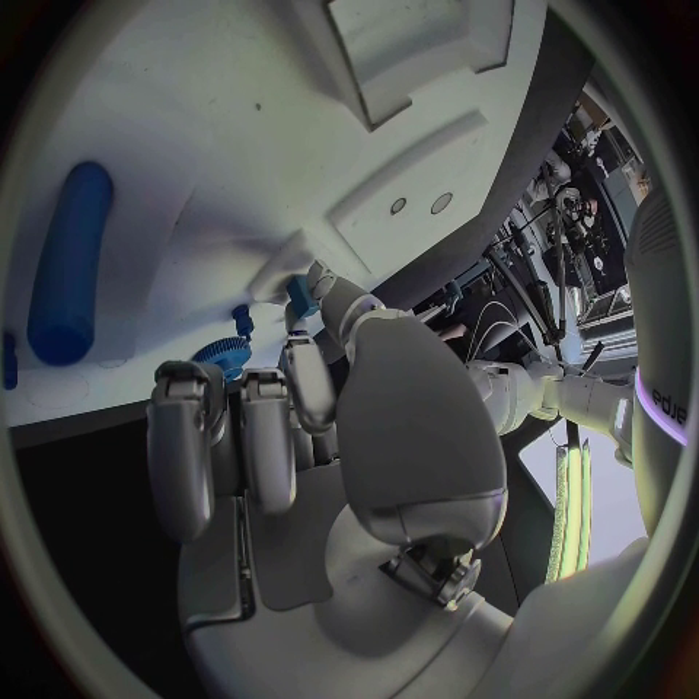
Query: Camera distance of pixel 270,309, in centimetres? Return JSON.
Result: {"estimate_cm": 16.2}
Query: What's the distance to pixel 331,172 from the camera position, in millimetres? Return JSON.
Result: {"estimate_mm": 82}
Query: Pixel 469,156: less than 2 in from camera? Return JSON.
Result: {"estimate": false}
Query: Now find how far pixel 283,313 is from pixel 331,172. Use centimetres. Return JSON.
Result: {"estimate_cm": 12.3}
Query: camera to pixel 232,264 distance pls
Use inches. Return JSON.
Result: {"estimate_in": 3.8}
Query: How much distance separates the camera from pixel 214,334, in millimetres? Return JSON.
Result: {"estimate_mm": 141}
